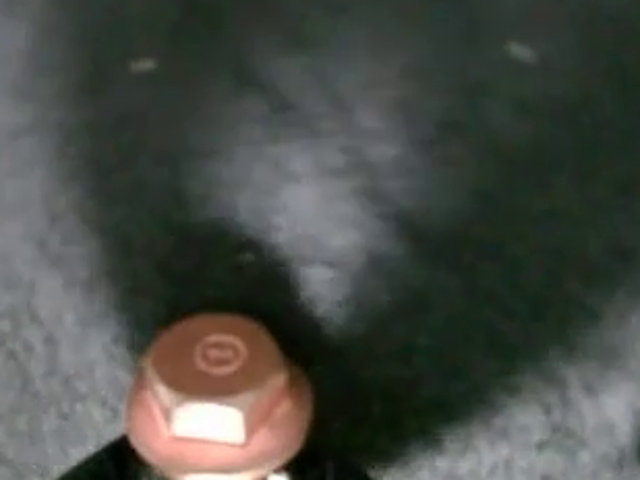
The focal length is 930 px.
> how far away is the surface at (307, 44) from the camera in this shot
Looks like 8.4 centimeters.
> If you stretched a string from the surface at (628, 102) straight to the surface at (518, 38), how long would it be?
Approximately 1.0 centimeters.
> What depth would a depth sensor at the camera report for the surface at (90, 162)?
Roughly 9.8 centimeters from the viewpoint.
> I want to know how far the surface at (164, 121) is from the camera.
Maybe 9.3 centimeters.
